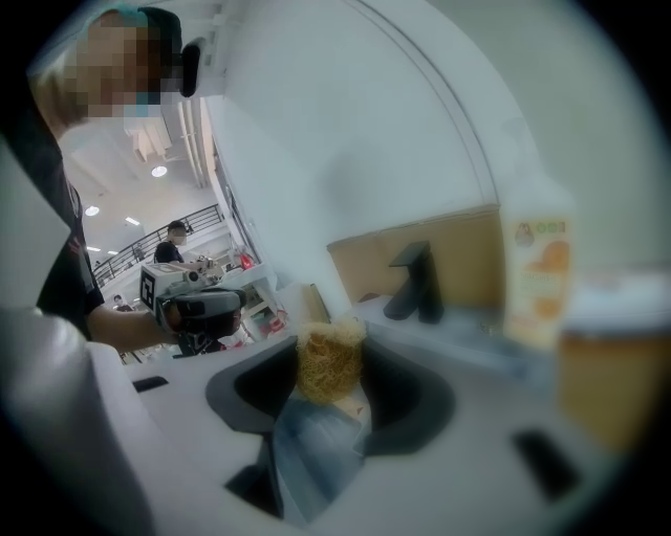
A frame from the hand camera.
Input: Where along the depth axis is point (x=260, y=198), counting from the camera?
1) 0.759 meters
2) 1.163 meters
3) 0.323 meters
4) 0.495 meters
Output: 2)
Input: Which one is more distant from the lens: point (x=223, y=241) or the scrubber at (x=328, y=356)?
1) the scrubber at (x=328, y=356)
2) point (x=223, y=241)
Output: 2)
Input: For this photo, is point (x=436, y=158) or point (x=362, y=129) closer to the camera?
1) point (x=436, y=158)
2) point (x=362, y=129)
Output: 1)
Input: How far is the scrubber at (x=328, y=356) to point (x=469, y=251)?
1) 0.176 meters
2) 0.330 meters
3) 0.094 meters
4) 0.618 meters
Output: 2)
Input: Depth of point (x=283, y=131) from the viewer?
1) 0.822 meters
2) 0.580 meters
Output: 2)
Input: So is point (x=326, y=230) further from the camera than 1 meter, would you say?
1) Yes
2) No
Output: 2)
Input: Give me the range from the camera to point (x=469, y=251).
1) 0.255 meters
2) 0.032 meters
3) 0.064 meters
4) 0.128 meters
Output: 1)
